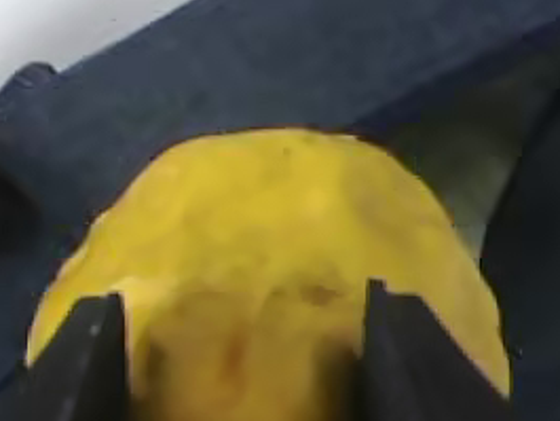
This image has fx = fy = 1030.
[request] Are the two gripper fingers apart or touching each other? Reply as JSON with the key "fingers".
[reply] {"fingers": "apart"}
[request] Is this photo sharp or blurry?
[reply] The photo is blurry, with little fine detail visible.
[request] What depth would a depth sensor at the camera report for the spot at (x=265, y=316)?
[reply] Approximately 116 mm.
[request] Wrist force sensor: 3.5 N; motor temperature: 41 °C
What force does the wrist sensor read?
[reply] The wrist force sensor reads 3.5 N.
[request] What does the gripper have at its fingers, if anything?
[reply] There is a large, rounded yellow object at the gripper's fingers.
